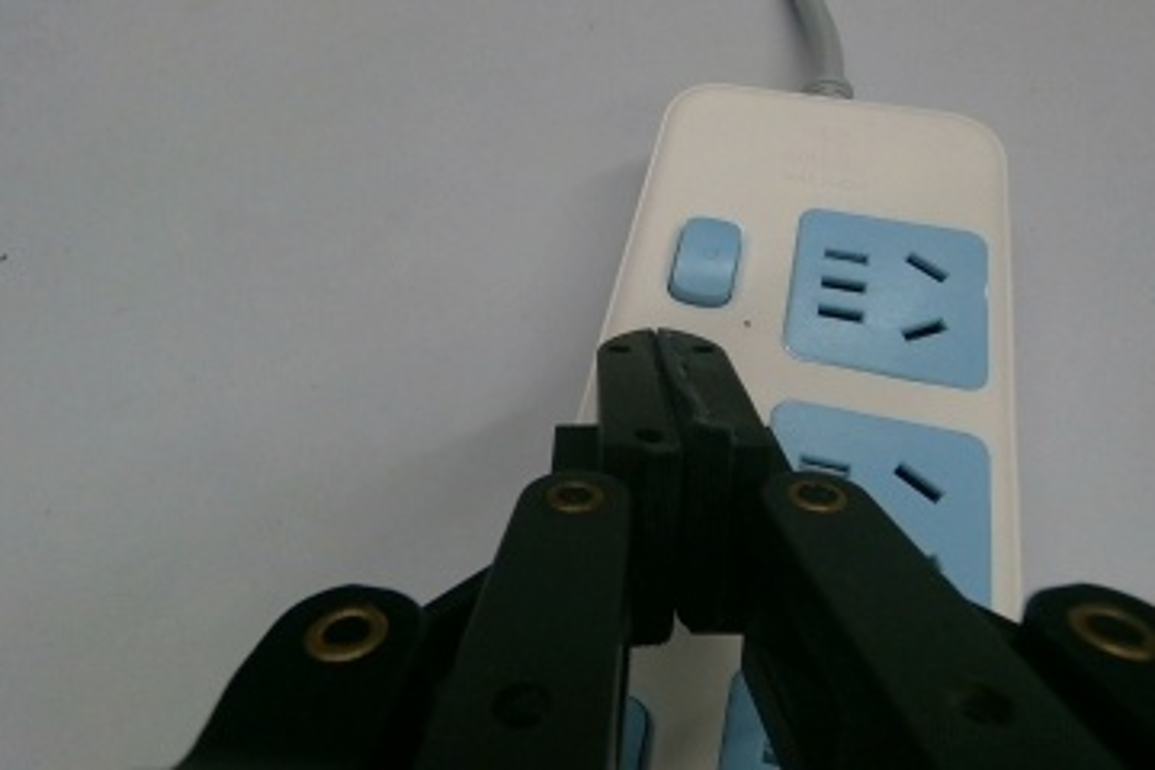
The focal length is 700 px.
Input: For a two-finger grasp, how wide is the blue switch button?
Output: 1.1 centimetres
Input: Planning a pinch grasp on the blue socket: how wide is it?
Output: 3.4 centimetres
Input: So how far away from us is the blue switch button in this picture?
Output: 12.7 centimetres
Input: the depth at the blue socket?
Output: 12.3 centimetres
